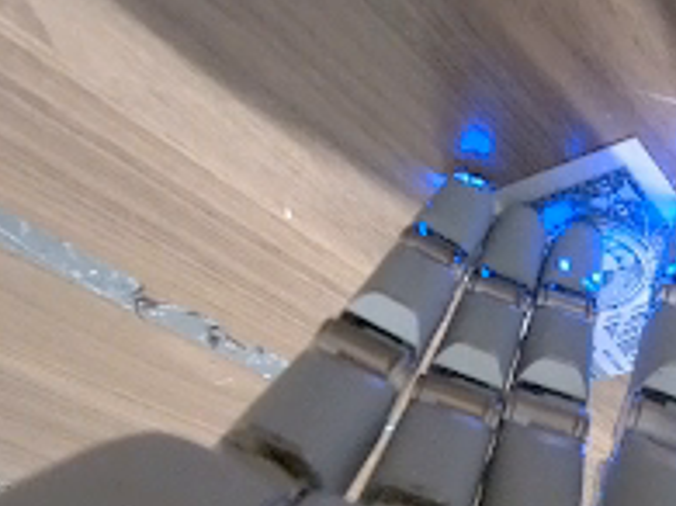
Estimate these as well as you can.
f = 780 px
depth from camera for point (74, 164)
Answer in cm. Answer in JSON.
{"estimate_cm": 17.7}
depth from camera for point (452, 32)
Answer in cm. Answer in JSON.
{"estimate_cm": 12.7}
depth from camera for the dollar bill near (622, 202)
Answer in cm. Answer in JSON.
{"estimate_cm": 13.9}
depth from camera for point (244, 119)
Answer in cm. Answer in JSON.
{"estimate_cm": 15.4}
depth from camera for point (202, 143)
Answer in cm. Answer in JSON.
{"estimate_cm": 16.2}
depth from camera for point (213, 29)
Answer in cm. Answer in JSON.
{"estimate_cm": 14.1}
